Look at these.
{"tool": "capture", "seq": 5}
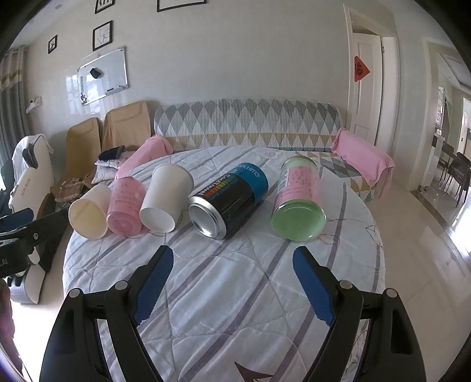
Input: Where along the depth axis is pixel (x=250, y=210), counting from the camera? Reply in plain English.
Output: Pixel (x=250, y=210) lies at roughly 9.8 in from the camera.
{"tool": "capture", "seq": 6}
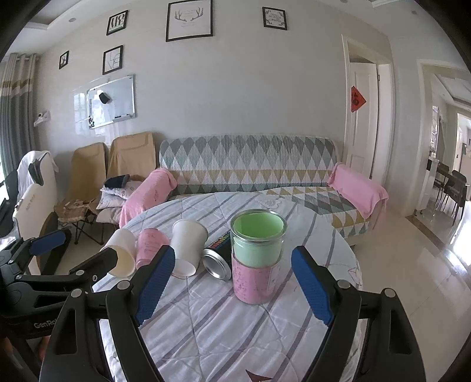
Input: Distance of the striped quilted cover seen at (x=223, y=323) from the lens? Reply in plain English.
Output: From where the picture was taken, the striped quilted cover seen at (x=223, y=323) is about 8.3 in away.
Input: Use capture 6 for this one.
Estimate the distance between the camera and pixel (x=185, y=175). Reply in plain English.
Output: The picture puts pixel (x=185, y=175) at a depth of 55.4 in.
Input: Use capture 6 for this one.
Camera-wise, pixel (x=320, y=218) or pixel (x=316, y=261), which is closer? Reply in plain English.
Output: Of pixel (x=320, y=218) and pixel (x=316, y=261), the shallower in depth is pixel (x=316, y=261).
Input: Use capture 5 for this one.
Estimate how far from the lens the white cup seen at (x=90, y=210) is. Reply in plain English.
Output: From the lens, the white cup seen at (x=90, y=210) is about 8.4 in away.
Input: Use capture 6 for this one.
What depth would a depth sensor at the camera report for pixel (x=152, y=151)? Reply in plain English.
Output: Pixel (x=152, y=151) has a depth from the camera of 56.0 in.
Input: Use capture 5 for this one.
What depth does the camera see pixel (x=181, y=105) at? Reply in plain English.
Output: Pixel (x=181, y=105) has a depth from the camera of 50.5 in.
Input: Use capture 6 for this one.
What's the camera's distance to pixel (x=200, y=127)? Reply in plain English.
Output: Pixel (x=200, y=127) sits 58.1 in from the camera.
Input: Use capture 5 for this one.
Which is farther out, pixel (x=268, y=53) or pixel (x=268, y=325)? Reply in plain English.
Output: Out of pixel (x=268, y=53) and pixel (x=268, y=325), the one further from the camera is pixel (x=268, y=53).
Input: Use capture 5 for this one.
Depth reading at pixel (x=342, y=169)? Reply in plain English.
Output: The z-distance from the camera to pixel (x=342, y=169) is 42.6 in.
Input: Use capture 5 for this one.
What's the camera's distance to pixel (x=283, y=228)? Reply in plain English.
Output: Pixel (x=283, y=228) has a depth from the camera of 8.4 in.
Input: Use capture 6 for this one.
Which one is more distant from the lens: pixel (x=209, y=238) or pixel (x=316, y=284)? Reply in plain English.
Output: Comparing pixel (x=316, y=284) and pixel (x=209, y=238), the more distant object is pixel (x=209, y=238).
